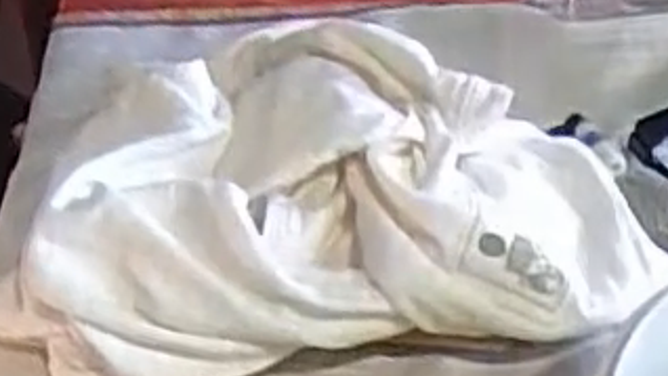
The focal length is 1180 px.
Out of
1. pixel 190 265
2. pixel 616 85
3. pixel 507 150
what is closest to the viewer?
pixel 190 265

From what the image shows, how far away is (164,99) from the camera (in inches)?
17.02

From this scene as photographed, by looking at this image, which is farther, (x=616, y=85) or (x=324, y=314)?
(x=616, y=85)

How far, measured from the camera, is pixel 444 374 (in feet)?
1.343

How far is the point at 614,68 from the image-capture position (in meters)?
0.535

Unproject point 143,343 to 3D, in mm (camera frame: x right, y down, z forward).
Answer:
(-60, 49, 377)

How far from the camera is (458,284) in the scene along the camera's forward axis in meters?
0.384

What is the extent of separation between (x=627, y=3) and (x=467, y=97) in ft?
0.559

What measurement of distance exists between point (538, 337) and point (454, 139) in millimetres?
80

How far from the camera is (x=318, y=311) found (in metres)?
0.379

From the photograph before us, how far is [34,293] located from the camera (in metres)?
0.385

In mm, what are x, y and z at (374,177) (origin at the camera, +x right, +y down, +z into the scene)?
(14, -4, 403)

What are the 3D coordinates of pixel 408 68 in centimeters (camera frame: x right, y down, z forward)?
(2.8, -4.5, 43.8)

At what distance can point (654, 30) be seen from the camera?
21.55 inches

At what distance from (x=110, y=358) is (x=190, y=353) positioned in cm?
2.5

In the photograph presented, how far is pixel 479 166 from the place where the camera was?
1.438 ft

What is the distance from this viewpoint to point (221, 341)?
1.238ft

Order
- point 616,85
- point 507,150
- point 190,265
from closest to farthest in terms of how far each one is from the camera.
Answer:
point 190,265
point 507,150
point 616,85

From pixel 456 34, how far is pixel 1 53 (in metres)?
0.392

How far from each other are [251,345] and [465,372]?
7.8cm

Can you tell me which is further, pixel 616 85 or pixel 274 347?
pixel 616 85

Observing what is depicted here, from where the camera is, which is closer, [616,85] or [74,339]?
[74,339]

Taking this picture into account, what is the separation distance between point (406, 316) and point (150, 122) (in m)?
0.123
